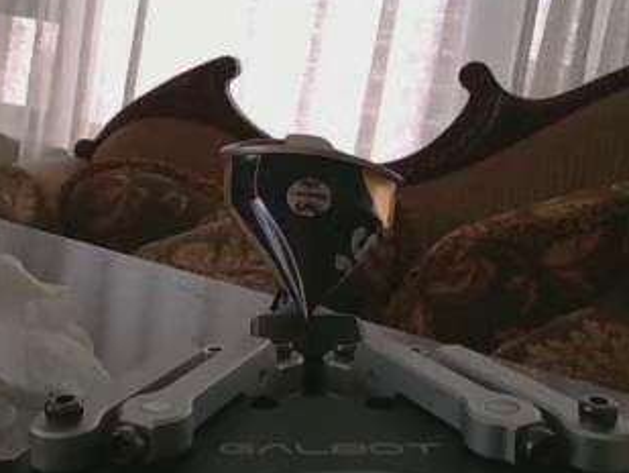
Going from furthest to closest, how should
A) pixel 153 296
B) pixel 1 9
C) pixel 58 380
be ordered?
pixel 1 9, pixel 153 296, pixel 58 380

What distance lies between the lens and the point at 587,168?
155.6cm

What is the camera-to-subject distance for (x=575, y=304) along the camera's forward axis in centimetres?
135.4

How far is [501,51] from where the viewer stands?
216.9 cm

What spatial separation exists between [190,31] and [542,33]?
103.2cm

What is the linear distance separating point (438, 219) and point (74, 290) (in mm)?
1226

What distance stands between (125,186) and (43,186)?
0.174 m

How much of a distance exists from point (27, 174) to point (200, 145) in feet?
1.264

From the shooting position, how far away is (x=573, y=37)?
2139 mm

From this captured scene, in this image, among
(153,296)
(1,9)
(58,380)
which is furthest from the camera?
(1,9)

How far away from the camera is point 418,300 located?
4.700 ft

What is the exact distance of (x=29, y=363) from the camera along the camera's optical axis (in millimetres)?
297

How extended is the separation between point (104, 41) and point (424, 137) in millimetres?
1062

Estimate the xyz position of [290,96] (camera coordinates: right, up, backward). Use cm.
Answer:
(-7.3, 41.8, -234.9)

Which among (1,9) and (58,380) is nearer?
(58,380)

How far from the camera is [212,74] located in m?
1.792

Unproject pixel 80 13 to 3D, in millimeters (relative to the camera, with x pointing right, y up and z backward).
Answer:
(-759, 722, -2482)

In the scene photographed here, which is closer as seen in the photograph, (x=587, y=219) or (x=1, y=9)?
(x=587, y=219)

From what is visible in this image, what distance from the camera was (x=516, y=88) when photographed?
216.2 cm

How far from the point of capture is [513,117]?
64.45 inches

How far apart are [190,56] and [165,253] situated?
1105 millimetres

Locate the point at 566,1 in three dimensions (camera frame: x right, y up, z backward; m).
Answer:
(0.675, 0.631, -2.114)
